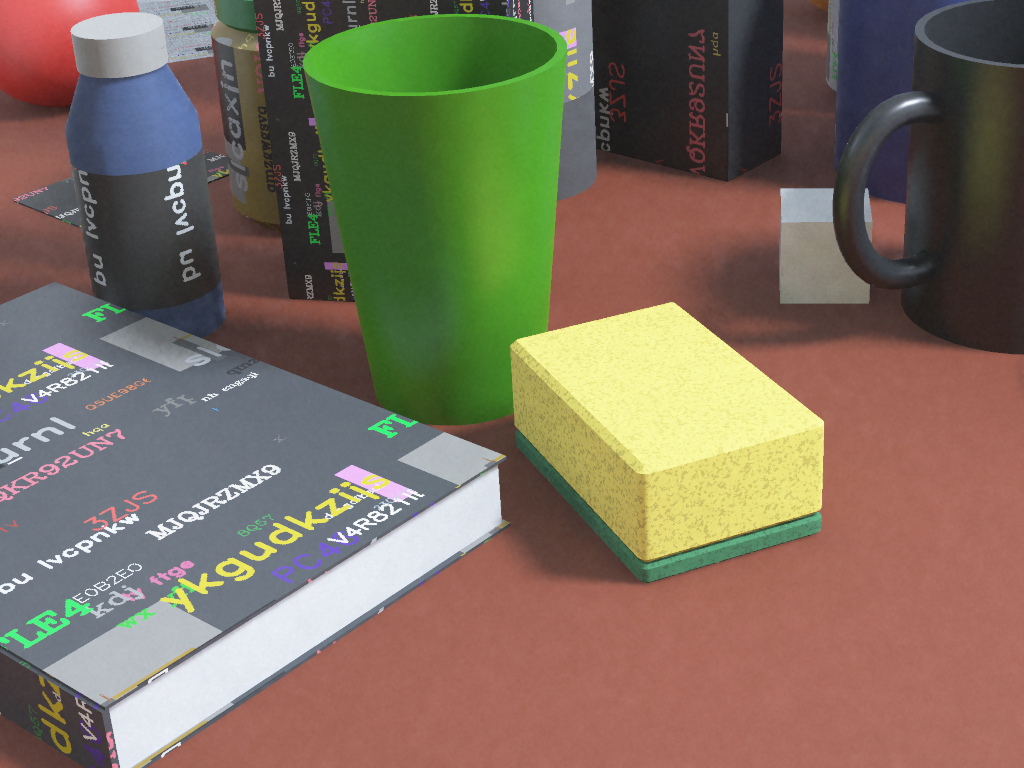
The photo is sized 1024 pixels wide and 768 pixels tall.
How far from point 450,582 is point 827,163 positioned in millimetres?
330

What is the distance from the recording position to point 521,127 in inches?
20.84

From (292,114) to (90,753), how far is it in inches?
10.58

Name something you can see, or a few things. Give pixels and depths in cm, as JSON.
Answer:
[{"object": "bottle", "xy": [142, 177], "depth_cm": 60.7}, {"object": "block", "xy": [816, 251], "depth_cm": 63.1}]

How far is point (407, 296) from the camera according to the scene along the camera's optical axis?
21.75 inches

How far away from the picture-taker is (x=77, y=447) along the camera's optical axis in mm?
529

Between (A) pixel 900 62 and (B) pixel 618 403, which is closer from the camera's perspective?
(B) pixel 618 403

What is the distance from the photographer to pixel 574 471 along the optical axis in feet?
1.703

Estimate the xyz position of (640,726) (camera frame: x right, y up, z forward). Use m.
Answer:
(0.031, -0.082, 0.440)

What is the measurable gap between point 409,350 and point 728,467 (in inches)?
4.81

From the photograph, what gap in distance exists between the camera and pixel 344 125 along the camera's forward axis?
53.0cm

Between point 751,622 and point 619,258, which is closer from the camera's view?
point 751,622

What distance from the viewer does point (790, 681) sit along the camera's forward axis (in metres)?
0.452

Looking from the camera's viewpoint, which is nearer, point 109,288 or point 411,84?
point 411,84

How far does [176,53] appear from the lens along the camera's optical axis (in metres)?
3.959

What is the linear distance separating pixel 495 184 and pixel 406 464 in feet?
0.285

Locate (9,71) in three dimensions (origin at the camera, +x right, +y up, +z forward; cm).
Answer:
(-22.9, 14.3, 83.9)

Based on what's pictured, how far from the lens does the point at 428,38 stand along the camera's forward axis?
58.3 centimetres
